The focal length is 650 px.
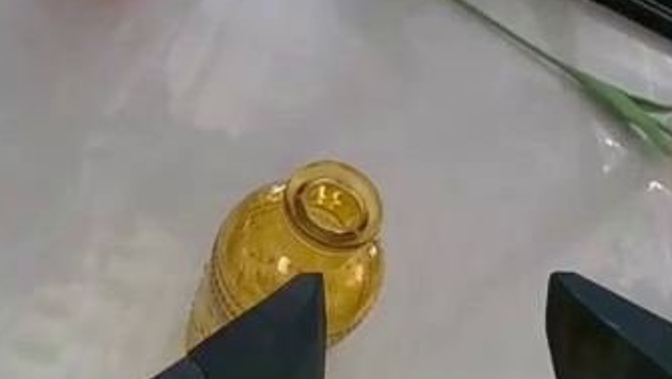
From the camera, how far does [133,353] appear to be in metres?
0.30

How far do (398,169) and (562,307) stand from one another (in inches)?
12.28

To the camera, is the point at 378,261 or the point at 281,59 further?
the point at 281,59

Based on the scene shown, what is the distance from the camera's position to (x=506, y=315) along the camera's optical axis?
14.77 inches

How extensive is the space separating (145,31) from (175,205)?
122mm

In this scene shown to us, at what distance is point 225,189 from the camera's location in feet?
1.17

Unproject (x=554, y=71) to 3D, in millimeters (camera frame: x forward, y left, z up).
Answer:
(523, -180, 97)

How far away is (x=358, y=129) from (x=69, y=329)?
20.6cm

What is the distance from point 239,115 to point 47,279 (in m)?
0.14

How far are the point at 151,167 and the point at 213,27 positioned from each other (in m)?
0.12

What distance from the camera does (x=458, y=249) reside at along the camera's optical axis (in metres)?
0.39

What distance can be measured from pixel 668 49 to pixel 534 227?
31.2cm

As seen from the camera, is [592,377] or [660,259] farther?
[660,259]

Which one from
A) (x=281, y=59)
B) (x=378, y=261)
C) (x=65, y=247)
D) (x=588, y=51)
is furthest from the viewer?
(x=588, y=51)

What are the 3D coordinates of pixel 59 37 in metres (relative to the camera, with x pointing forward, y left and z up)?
(0.376, 0.155, 0.086)

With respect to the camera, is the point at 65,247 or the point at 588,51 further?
the point at 588,51

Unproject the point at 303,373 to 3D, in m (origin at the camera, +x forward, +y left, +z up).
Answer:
(0.088, 0.004, -0.025)

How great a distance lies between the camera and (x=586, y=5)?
0.60 meters

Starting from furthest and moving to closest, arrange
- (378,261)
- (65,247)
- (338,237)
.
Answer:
(65,247)
(378,261)
(338,237)

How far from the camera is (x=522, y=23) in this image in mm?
543

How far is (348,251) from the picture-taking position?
221mm

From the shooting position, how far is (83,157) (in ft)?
1.12

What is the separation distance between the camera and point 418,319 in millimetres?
354
